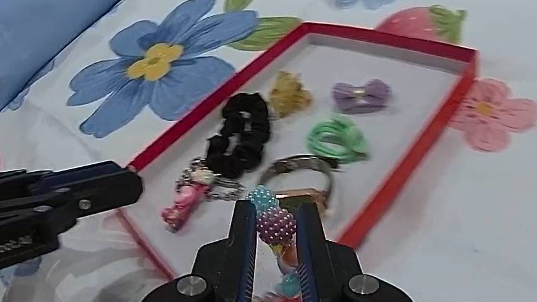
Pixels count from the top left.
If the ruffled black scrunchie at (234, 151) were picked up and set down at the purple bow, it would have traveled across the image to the right.
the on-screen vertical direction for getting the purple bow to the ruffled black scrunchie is down
